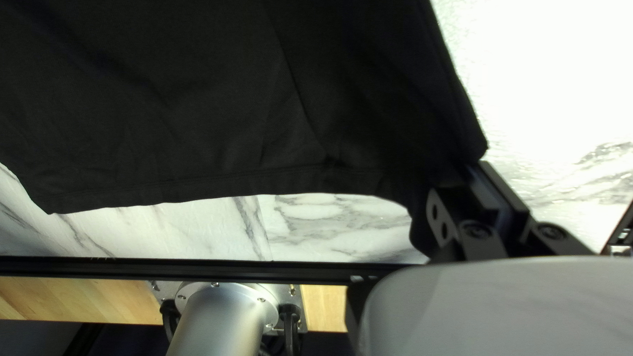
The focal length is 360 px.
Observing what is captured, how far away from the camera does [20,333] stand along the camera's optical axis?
23.88 inches

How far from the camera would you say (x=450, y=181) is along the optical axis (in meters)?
0.142

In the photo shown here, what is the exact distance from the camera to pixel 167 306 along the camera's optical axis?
44.3 centimetres

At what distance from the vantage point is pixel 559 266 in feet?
0.249

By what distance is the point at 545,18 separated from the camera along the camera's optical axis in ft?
0.677

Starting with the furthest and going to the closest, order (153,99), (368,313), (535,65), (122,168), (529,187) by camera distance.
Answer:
(122,168) > (529,187) > (153,99) > (535,65) > (368,313)

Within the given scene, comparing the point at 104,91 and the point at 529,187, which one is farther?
the point at 529,187

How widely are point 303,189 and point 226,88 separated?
9.6 centimetres

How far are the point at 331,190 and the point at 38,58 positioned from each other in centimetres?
22.8

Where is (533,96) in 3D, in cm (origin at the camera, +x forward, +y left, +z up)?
(23.8, -14.4, 6.0)

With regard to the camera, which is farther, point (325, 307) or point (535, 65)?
point (325, 307)

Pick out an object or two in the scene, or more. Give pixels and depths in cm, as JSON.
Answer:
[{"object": "shirt", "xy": [217, 99], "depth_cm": 25.0}]

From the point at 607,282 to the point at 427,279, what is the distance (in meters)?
0.036

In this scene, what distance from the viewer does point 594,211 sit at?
0.976ft

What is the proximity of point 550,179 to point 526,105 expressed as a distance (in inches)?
2.95

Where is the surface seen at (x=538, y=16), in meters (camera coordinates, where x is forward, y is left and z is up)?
(0.206, -0.127, 0.098)

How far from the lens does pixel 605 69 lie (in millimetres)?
222

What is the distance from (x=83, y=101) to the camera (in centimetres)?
26.7
